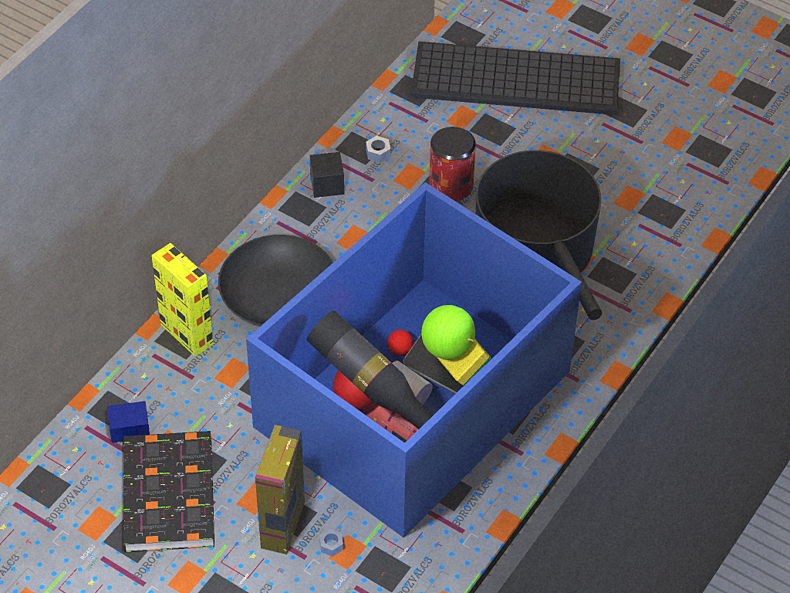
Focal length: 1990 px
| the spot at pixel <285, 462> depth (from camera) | 2.77 m |
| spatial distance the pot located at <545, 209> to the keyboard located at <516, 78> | 0.30 m |
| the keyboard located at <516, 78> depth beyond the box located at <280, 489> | 0.72 m |
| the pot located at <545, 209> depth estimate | 3.31 m |
